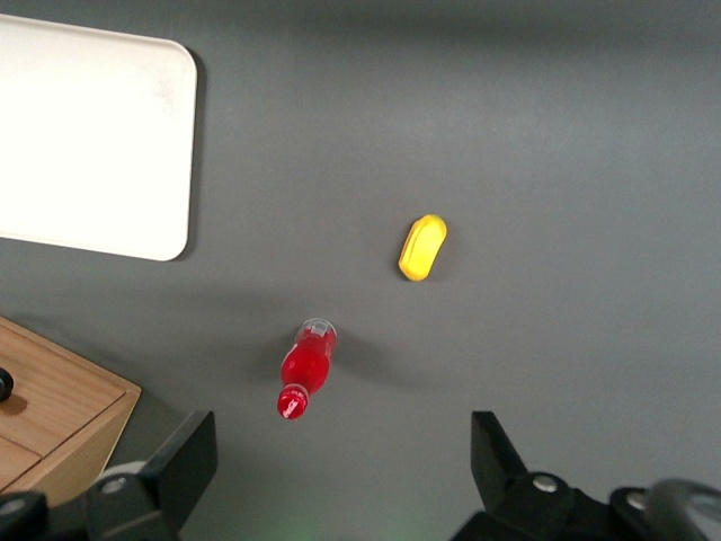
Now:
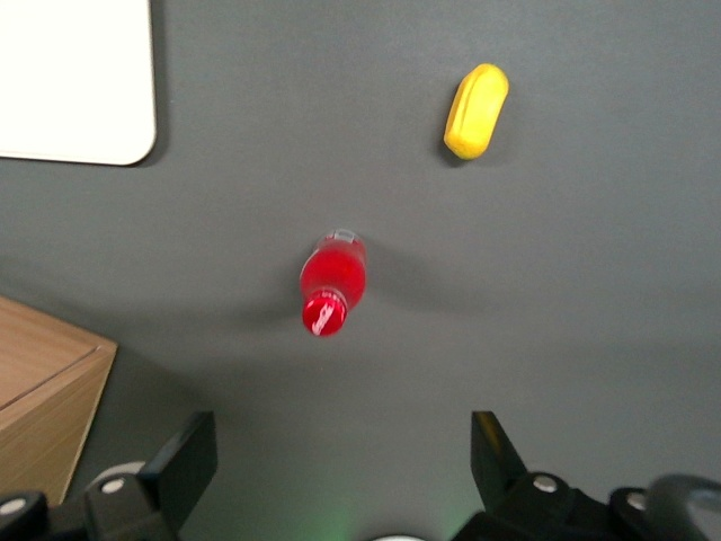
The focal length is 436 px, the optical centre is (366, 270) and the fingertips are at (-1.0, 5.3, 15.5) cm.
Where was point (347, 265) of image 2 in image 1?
[314, 363]
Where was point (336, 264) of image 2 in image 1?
[305, 364]
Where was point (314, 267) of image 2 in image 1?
[291, 364]
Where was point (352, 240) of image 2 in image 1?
[324, 333]
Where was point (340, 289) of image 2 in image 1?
[305, 386]
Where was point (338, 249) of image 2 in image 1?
[310, 347]
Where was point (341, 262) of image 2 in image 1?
[310, 361]
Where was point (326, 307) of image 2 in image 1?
[293, 401]
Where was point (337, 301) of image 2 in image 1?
[301, 397]
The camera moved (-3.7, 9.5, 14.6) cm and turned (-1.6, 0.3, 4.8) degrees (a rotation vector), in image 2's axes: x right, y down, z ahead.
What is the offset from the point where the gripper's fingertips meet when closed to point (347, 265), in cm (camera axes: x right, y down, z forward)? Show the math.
Match in image 1: (314, 363)
Lens distortion: small
Without the rotation = (314, 363) rotated by (1.6, -0.3, -4.8) degrees = (319, 354)
Parallax in y = 354 - 265 = 89 px
Pixels from centre = 354 - 270 = 84 px
Depth = (focal length * move down - pixels from centre * move ahead) / parallax = (436 * 9.5 - 84 * 14.6) / 89 = (4142 - 1226.4) / 89 = 2915.6 / 89 = 32.8 cm
Right of the camera = (x - centre x) * depth / focal length = (347 - 366) * 32.8 / 436 = -1.4 cm
Down from the camera = (y - centre y) * depth / focal length = (265 - 270) * 32.8 / 436 = -0.4 cm
From the fingertips = (right, down, depth) - fingertips = (-1.4, -0.4, 32.8) - (-1.0, 5.3, 15.5) = (-0.4, -5.7, 17.3) cm
Between the fingers? no
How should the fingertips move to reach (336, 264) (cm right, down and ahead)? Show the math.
Match in image 1: (305, 364)
Lens distortion: small
Without the rotation = (305, 364) rotated by (1.6, -0.3, -4.8) degrees = (311, 356)
Parallax in y = 356 - 264 = 92 px
Pixels from centre = 356 - 270 = 86 px
Depth = (focal length * move down - pixels from centre * move ahead) / parallax = (436 * 9.5 - 86 * 14.6) / 92 = (4142 - 1255.6) / 92 = 2886.4 / 92 = 31.4 cm
Right of the camera = (x - centre x) * depth / focal length = (336 - 366) * 31.4 / 436 = -2.2 cm
Down from the camera = (y - centre y) * depth / focal length = (264 - 270) * 31.4 / 436 = -0.4 cm
From the fingertips = (right, down, depth) - fingertips = (-2.2, -0.4, 31.4) - (-1.0, 5.3, 15.5) = (-1.2, -5.7, 15.9) cm
Between the fingers? no
